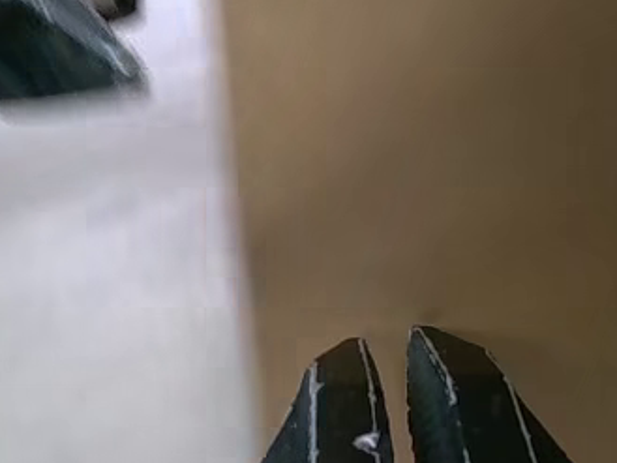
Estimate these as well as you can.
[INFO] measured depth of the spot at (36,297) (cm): 23.0
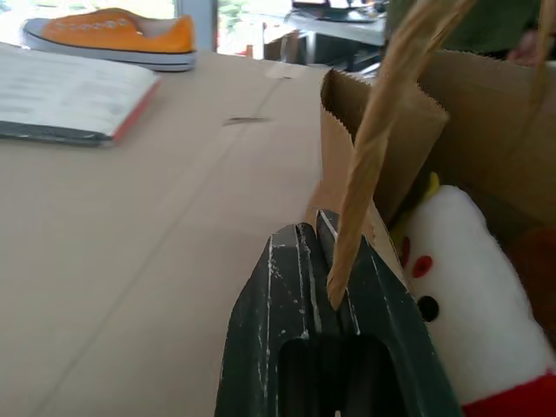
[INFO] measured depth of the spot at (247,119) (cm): 44.2
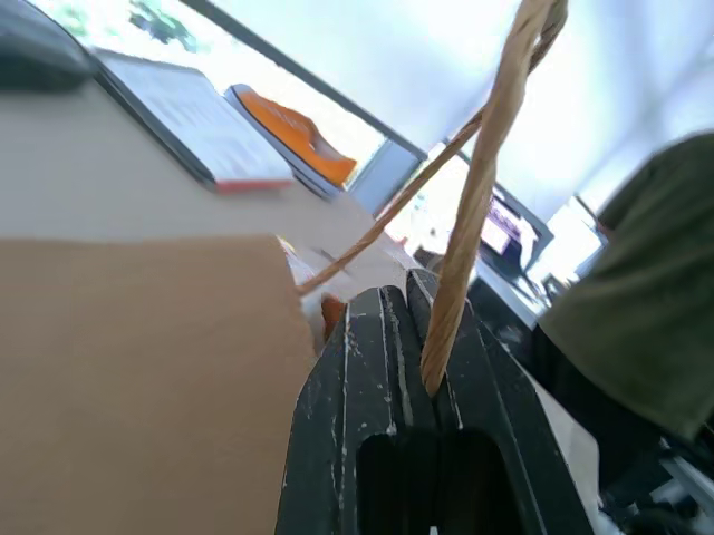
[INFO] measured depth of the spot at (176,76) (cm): 58.0
